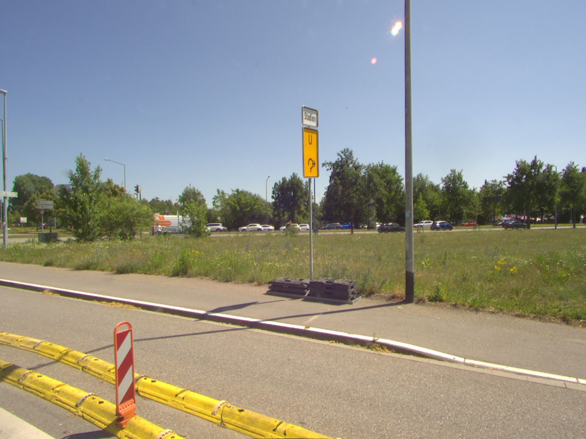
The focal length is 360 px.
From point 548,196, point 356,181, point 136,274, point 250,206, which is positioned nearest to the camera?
point 136,274

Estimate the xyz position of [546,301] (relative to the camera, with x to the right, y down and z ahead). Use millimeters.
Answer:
(4224, 1318, 6015)

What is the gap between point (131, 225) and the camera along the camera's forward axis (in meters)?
27.1

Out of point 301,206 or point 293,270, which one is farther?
point 301,206

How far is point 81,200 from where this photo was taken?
78.3ft

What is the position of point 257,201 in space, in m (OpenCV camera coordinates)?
(-6.84, -3.40, 68.52)

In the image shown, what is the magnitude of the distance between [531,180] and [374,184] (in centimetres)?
2686

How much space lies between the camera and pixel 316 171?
23.6 ft

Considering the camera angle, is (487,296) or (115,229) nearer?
(487,296)

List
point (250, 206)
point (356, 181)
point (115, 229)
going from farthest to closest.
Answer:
point (250, 206) → point (356, 181) → point (115, 229)

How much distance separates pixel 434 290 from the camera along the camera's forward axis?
22.6 feet

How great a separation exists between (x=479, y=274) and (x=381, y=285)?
297 cm

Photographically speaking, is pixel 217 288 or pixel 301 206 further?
pixel 301 206

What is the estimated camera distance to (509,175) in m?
56.1

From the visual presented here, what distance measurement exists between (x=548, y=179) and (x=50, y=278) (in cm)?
6136

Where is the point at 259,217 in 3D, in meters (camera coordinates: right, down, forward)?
(-6.96, -0.49, 74.88)

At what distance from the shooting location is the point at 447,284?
25.5ft

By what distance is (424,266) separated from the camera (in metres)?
10.4

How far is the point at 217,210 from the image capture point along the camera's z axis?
233 ft

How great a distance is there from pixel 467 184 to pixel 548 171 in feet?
90.3

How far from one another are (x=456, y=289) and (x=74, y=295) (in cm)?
823

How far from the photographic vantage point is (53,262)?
42.6 ft

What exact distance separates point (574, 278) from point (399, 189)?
67.0 meters
